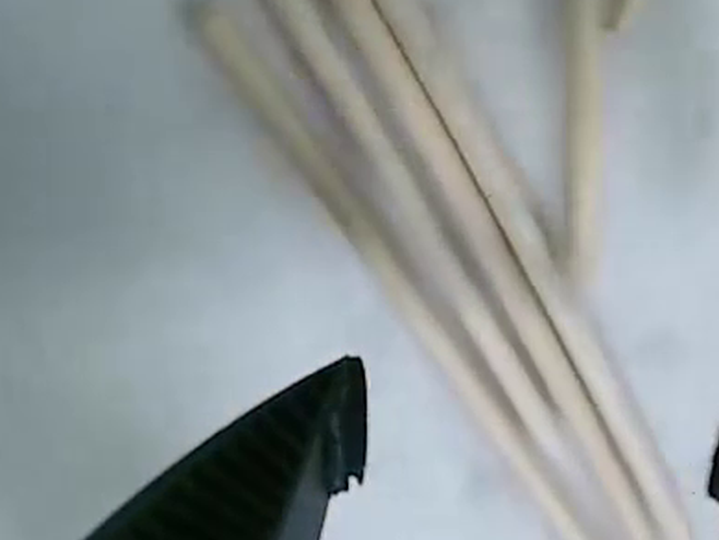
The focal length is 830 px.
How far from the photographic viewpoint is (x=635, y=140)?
13.6 cm

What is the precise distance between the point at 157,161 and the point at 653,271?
0.287 ft

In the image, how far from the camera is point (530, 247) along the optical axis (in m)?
0.144

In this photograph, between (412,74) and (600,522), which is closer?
(412,74)

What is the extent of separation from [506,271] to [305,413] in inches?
1.88

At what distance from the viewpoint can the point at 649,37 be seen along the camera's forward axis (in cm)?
12.9

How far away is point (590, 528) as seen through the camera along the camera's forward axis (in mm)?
165

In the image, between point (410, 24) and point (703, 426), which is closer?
point (410, 24)

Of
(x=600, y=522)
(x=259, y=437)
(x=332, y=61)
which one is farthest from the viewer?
(x=600, y=522)

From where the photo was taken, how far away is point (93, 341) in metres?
0.156

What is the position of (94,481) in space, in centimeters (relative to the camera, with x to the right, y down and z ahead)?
(-5.2, 4.2, 16.9)

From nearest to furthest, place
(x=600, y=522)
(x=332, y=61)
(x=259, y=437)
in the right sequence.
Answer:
(x=259, y=437) < (x=332, y=61) < (x=600, y=522)

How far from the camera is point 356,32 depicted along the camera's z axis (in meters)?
0.132

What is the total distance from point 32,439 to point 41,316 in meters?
0.027

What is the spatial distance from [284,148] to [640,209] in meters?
0.061

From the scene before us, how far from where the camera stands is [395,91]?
135mm

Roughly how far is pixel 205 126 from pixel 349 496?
0.078 m

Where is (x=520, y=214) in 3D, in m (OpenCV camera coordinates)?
(0.028, -0.010, 0.142)

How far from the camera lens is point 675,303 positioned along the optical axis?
14.6 cm

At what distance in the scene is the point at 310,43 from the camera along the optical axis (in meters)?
0.133

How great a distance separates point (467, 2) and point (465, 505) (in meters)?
0.097

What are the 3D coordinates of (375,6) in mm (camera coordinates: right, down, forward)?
(3, -41, 131)
